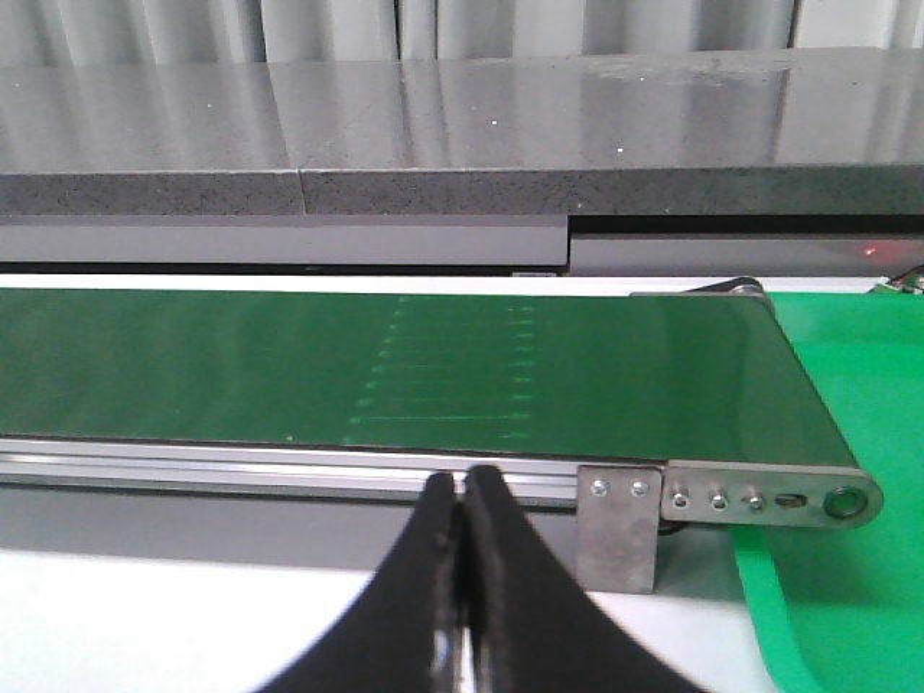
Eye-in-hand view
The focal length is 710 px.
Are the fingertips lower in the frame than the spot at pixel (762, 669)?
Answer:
No.
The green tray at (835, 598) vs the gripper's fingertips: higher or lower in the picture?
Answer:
In the picture, the green tray at (835, 598) appears lower than the gripper's fingertips.
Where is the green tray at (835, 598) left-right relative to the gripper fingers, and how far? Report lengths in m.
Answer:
To line the gripper up with the green tray at (835, 598), it needs to move 0.157m right.
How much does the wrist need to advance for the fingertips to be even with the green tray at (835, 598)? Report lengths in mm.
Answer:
The green tray at (835, 598) lies ahead of the gripper tips, along the gripper axis, by 150mm.
